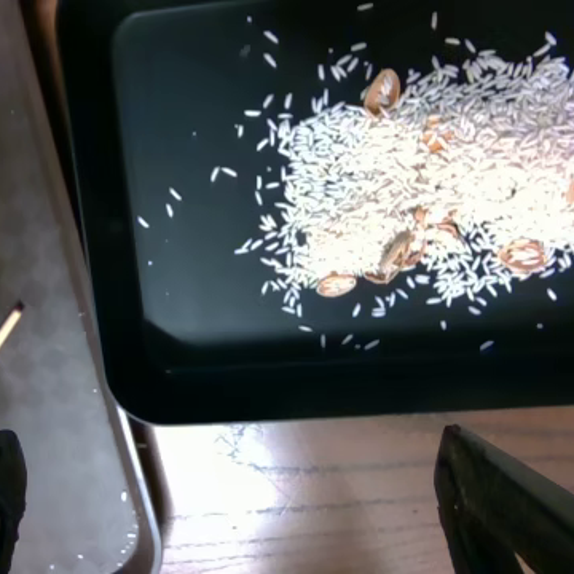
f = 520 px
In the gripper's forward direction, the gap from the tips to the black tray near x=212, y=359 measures 15 cm.
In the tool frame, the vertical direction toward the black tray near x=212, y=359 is down.
